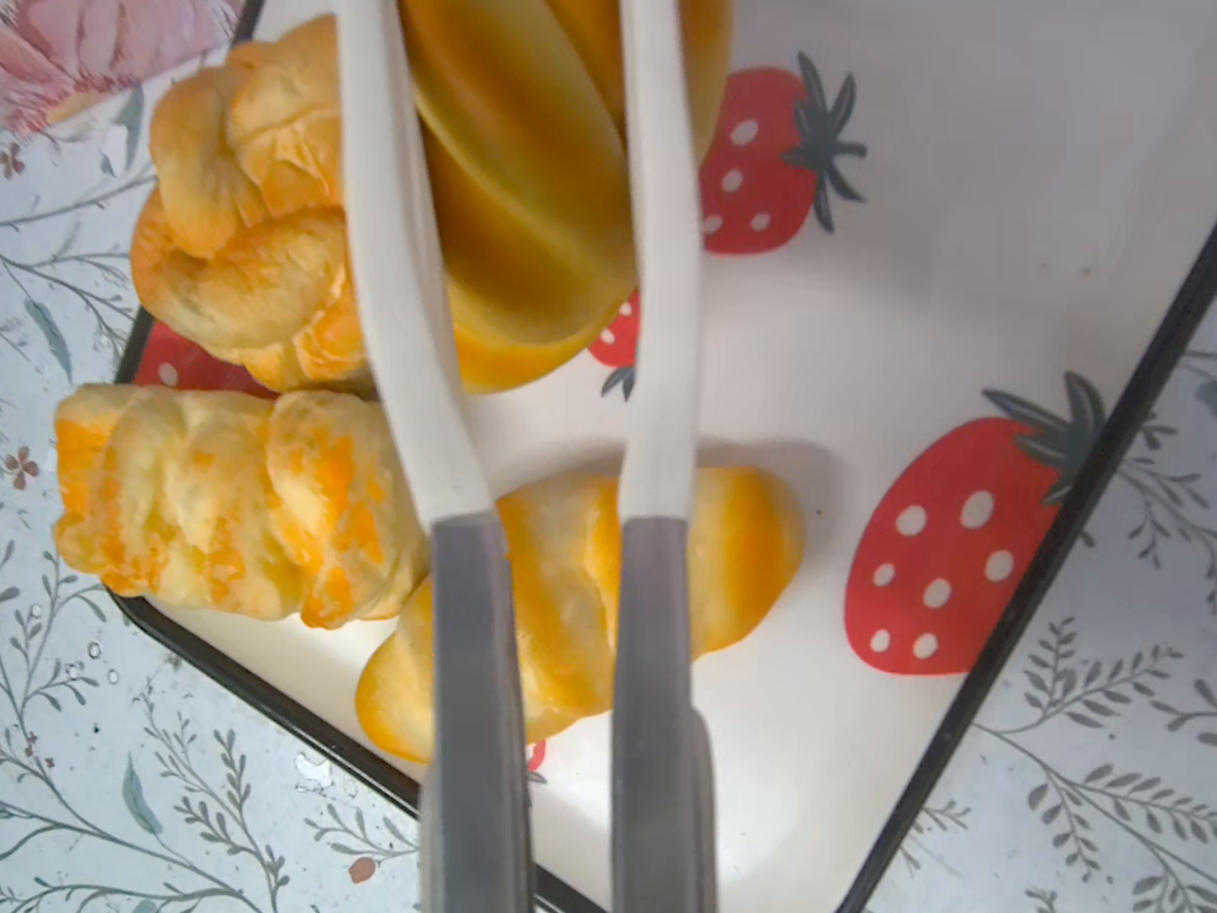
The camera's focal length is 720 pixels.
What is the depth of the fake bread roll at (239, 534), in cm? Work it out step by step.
Actual span ~ 5.6 cm
Edge pixels: (237, 612), (245, 395)
Span in pixels = sqrt((245 - 237)**2 + (612 - 395)**2) = 217 px
Depth = focal length * actual span / span in pixels = 720 * 5.6 / 217 = 18.6 cm
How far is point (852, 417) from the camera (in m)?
0.190
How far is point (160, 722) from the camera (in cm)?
25.3
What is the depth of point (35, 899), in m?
0.271
